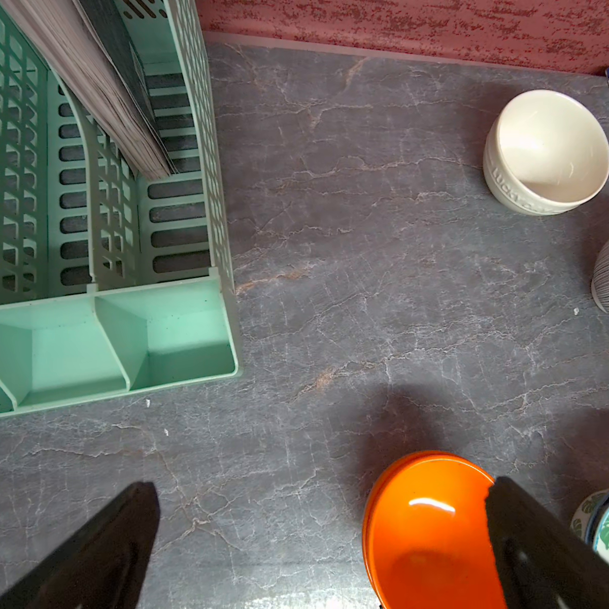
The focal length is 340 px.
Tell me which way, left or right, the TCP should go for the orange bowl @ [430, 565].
right

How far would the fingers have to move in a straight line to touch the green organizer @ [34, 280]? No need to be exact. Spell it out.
thirteen inches

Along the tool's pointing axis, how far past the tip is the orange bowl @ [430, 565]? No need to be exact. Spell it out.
four inches

